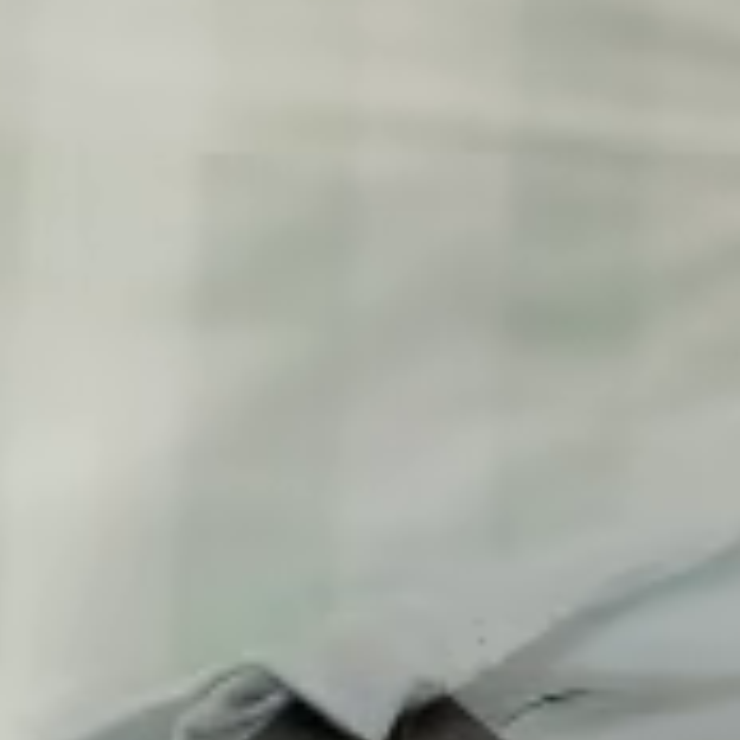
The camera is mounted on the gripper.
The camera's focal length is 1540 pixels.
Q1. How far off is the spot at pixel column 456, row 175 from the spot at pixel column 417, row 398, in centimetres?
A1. 5.6 centimetres or so.

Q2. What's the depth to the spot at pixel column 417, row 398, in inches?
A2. Its depth is about 14.7 inches.

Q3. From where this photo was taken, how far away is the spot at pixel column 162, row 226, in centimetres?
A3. The spot at pixel column 162, row 226 sits about 35.7 centimetres away.

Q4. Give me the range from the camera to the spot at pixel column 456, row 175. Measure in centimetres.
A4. The depth is 38.0 centimetres.

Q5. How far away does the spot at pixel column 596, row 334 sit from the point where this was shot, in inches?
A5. About 15.3 inches from the camera.

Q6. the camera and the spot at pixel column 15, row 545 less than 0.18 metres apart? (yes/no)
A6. no

